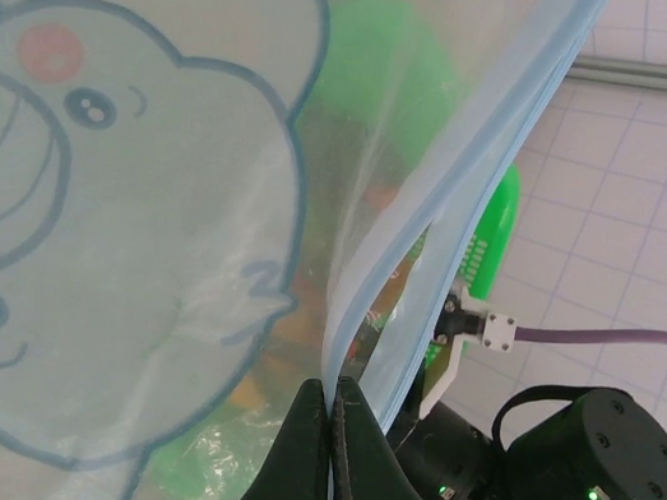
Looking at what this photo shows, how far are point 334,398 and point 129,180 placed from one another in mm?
176

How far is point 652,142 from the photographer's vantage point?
29.97 inches

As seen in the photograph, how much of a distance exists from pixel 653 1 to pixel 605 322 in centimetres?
43.8

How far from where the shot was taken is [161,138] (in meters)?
0.227

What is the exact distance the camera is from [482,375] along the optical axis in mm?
784

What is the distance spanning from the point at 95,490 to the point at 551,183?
2.579ft

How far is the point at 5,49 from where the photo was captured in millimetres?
203

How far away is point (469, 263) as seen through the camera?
516 millimetres

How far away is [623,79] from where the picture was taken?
781mm

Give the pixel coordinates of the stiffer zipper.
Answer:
[512,158]

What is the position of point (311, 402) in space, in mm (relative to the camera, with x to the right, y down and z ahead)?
(-3, 24, 81)

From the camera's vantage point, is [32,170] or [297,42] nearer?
[32,170]

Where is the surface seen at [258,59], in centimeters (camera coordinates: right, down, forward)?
(-3.7, -9.4, 24.2)

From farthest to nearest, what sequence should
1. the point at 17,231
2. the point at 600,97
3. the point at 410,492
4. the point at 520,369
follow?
the point at 600,97
the point at 520,369
the point at 17,231
the point at 410,492

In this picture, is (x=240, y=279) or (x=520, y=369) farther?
(x=520, y=369)

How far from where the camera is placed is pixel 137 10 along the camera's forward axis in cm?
22.2

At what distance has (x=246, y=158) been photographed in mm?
238

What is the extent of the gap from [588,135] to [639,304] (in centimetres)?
27.8
